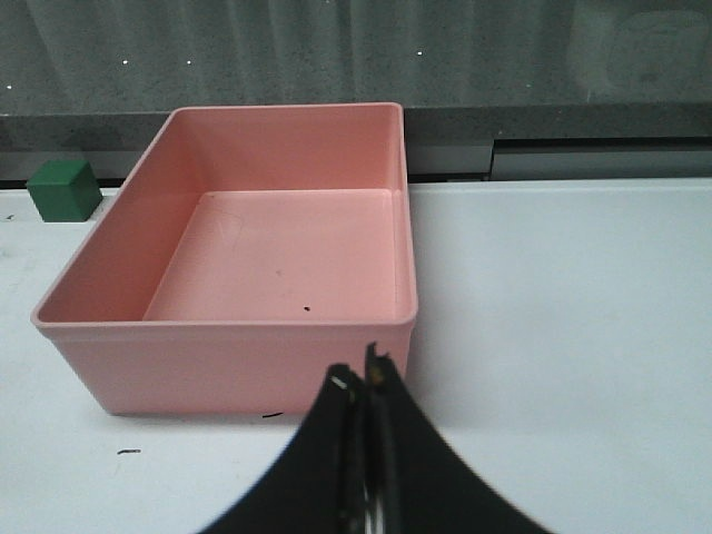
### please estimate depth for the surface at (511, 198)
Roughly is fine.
around 61 cm

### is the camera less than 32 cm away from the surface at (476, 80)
no

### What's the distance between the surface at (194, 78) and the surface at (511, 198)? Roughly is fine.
around 40 cm

